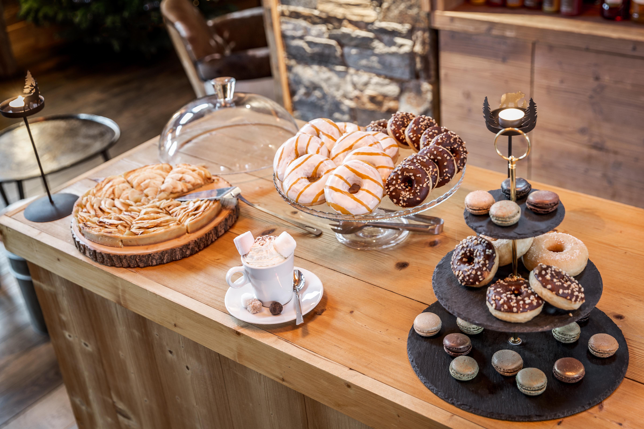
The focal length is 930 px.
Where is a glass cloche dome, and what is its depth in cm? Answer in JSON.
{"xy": [227, 131], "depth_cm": 182.6}
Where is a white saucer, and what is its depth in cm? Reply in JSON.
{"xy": [288, 309], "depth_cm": 136.3}
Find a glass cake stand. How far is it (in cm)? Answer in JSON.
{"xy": [379, 215], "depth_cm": 138.0}
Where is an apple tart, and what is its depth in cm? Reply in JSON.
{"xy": [146, 205], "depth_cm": 156.1}
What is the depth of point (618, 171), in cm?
234.2
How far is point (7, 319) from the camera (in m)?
2.364
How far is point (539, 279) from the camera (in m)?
1.173
